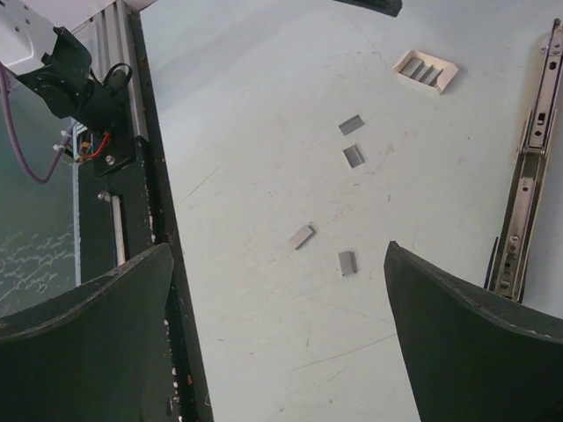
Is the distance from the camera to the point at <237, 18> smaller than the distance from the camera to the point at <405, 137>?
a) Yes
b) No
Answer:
b)
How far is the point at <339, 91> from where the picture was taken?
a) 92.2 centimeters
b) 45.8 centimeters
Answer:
b)
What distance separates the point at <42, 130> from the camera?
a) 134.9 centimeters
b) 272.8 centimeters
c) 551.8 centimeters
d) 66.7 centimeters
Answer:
d)
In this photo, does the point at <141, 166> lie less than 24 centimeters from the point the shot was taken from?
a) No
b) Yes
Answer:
a)
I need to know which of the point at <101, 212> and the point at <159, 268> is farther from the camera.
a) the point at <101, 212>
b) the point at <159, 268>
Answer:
a)
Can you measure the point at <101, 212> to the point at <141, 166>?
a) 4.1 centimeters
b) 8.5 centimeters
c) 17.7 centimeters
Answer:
b)
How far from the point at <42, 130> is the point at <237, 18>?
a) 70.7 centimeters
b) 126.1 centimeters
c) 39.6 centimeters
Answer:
c)
